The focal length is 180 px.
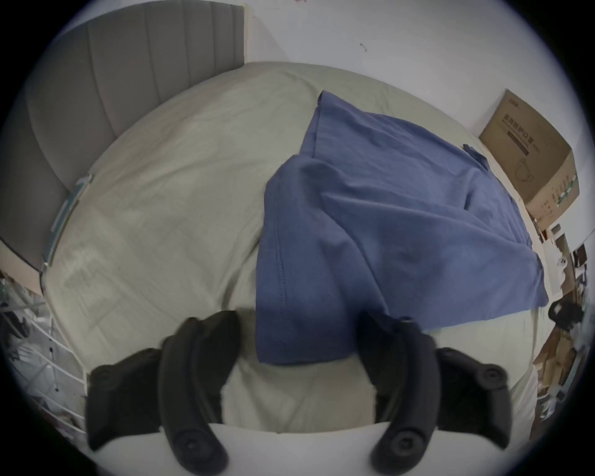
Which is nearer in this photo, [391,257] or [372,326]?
[372,326]

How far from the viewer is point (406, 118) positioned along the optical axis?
29.9 cm

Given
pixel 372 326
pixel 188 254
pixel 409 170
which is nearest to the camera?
pixel 372 326

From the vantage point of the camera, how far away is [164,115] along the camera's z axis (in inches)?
9.16

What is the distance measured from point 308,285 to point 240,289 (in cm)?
4.9

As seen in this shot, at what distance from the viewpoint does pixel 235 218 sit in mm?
133

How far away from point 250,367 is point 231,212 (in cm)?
11.5

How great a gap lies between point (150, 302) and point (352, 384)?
0.155m

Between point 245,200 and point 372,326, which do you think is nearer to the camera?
point 372,326

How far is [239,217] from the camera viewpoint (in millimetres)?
134

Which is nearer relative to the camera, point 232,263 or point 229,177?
point 232,263

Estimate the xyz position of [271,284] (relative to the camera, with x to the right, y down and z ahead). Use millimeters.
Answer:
(-19, 34, 128)

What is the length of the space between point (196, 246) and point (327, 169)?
0.149 m

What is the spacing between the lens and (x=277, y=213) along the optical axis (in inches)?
6.08

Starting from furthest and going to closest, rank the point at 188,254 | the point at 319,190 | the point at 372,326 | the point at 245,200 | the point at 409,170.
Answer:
1. the point at 409,170
2. the point at 319,190
3. the point at 245,200
4. the point at 188,254
5. the point at 372,326

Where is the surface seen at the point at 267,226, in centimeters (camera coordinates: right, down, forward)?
(-2.5, -1.0, 14.2)

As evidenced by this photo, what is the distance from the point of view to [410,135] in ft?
0.883

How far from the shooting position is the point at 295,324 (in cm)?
11.6

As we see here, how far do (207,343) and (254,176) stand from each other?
13.9 cm

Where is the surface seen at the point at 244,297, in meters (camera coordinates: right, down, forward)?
(-0.035, 0.038, 0.108)

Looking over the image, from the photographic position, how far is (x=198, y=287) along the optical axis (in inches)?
4.15

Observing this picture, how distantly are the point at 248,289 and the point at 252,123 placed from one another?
0.702 ft

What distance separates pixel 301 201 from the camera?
0.156m
